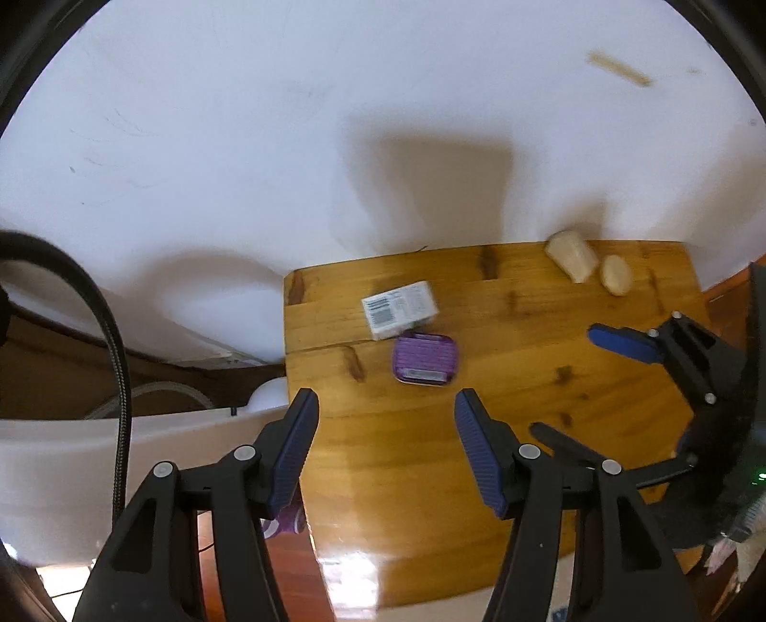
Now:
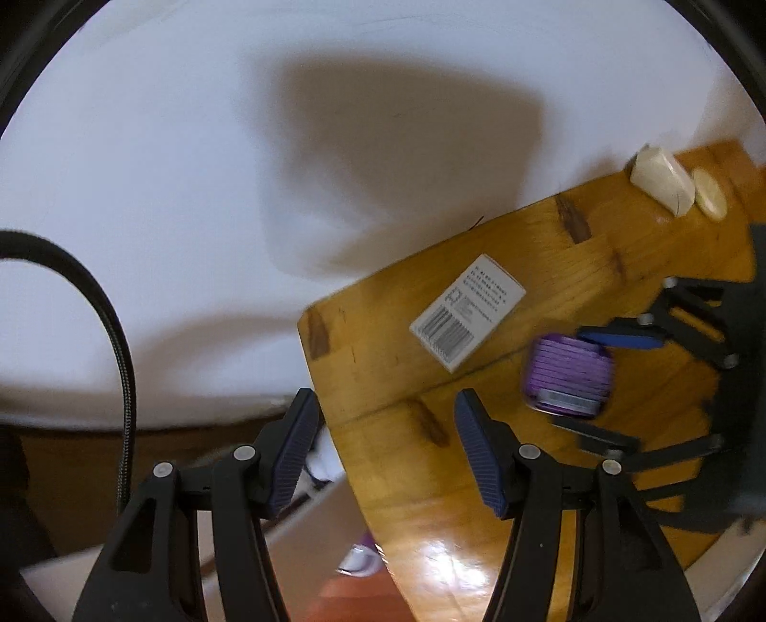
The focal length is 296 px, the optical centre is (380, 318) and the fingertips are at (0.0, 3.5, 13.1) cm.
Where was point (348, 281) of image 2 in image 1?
[329, 261]
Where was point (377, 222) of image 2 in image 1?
[362, 229]
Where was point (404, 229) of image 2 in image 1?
[377, 238]
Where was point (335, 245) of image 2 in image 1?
[336, 233]
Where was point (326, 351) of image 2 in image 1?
[299, 301]
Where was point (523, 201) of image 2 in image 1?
[457, 243]
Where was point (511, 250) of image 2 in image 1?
[439, 272]
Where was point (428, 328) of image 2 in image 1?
[372, 305]
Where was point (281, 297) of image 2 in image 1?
[283, 255]
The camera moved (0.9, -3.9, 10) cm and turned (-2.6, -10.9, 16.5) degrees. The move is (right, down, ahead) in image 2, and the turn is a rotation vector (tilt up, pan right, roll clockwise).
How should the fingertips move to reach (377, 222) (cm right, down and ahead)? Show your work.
In image 1: (362, 229)
Lens distortion: too large to triangulate
Depth ≈ 15.1 cm
Right of the camera ≈ -0.2 cm
Down from the camera ≈ -5.1 cm
Offset = (right, down, depth) − fingertips = (-0.2, -5.1, 15.1) − (0.0, 3.5, 13.1) = (-0.2, -8.6, 2.0) cm
Between the fingers? no
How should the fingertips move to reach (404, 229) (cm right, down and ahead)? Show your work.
In image 1: (377, 238)
Lens distortion: small
With the camera's turn undone = (377, 238) rotated by (2.6, 10.9, -16.5) degrees = (408, 219)
Shift in y = 219 − 229 = -10 px
Pixels from centre = 219 − 318 = -99 px
Depth = (focal length × move down − pixels from centre × move ahead) ÷ shift = (296 × (-3.9) − (-99) × 10) ÷ (-10) = (-1154.4 − (-990)) ÷ (-10) = -164.4 ÷ (-10) = 16.4 cm
Right of the camera ≈ 1.4 cm
Down from the camera ≈ -5.1 cm
Offset = (right, down, depth) − fingertips = (1.4, -5.1, 16.4) − (0.0, 3.5, 13.1) = (1.4, -8.6, 3.3) cm
Between the fingers? no
